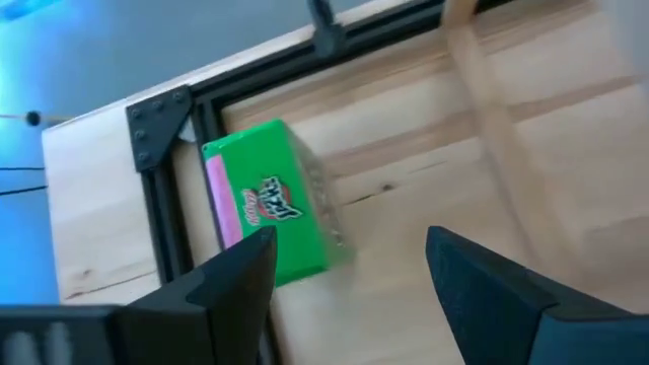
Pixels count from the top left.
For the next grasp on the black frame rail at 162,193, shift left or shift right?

left

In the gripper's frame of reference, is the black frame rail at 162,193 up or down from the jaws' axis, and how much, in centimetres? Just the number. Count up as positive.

-4.4

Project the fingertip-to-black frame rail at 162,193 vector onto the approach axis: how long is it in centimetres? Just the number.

15.7

